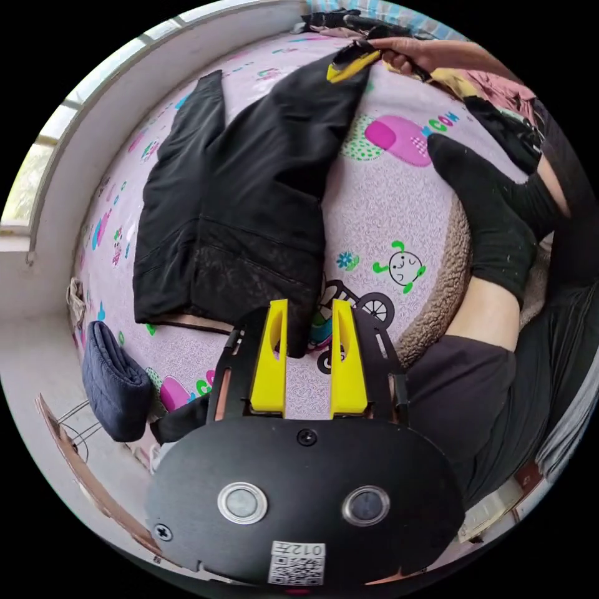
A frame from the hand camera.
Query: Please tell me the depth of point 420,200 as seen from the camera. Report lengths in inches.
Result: 8.1 inches
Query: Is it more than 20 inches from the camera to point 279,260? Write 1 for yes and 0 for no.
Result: 0
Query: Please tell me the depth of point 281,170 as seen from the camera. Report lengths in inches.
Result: 8.6 inches
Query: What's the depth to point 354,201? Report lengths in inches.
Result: 8.8 inches
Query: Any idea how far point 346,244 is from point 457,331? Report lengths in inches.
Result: 7.4 inches
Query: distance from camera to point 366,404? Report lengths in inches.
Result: 2.4 inches
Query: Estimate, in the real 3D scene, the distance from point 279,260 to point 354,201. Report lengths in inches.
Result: 5.5 inches
